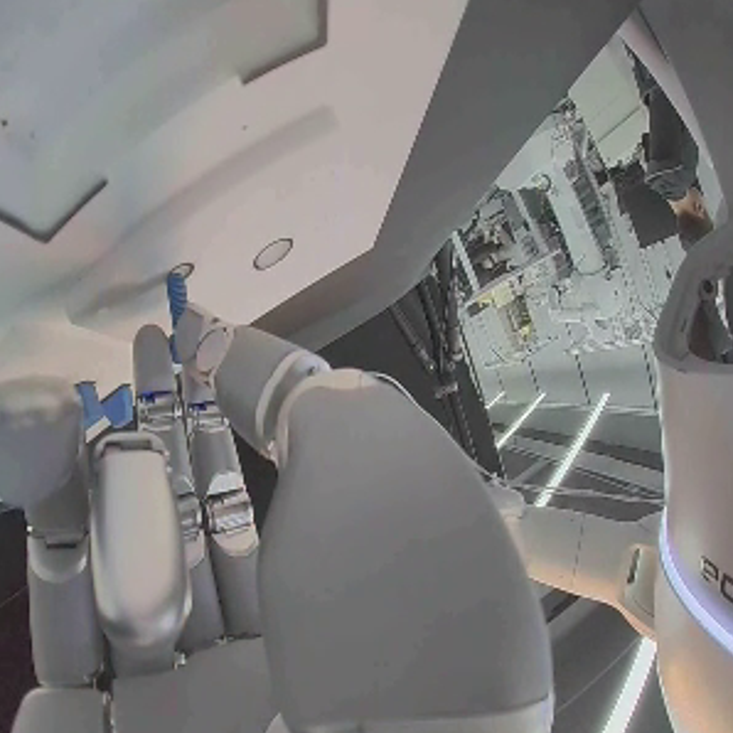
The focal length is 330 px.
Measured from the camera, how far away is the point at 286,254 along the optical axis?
0.578ft

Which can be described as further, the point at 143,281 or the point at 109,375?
the point at 109,375

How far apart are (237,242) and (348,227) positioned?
0.09 m

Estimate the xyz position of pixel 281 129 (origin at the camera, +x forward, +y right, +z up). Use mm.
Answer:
(95, -23, 61)

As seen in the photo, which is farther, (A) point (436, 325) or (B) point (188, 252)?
(A) point (436, 325)

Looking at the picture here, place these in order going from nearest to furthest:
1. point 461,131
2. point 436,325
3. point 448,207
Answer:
point 461,131
point 448,207
point 436,325

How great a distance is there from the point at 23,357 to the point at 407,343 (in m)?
0.69

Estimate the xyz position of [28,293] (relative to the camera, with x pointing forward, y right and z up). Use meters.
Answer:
(0.067, -0.101, 0.024)

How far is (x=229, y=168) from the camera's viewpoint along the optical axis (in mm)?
93

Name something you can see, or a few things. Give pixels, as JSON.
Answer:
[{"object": "small blue peg", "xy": [173, 301]}]

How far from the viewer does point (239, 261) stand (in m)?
0.15

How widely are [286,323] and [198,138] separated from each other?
257mm

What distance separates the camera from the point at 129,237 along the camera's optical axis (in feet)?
0.28

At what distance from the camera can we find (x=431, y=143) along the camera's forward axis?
0.17 meters

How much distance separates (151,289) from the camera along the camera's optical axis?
4.48 inches

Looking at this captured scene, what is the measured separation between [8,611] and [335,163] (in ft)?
3.17

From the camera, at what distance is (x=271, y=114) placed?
0.283 feet

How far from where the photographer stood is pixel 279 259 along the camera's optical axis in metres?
0.17
